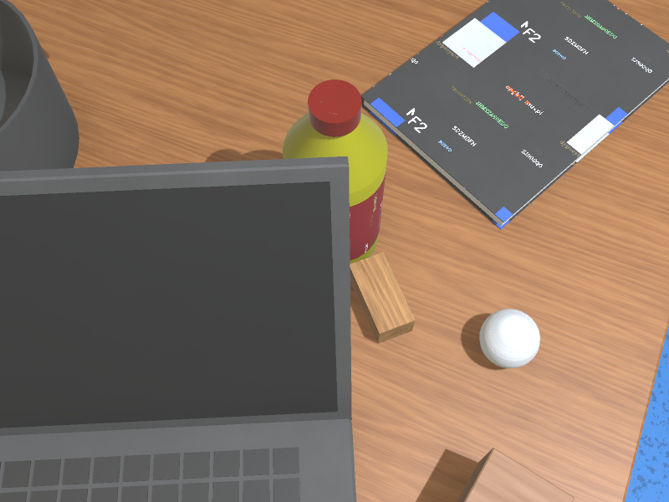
In this image, the depth of the ball at pixel (509, 338) is roughly 469mm.
From the viewpoint of this photo, the block at pixel (381, 298) is 500mm away.
In the real scene, the ball at pixel (509, 338) and the point at (17, 380) are separated by 305mm, point to point.
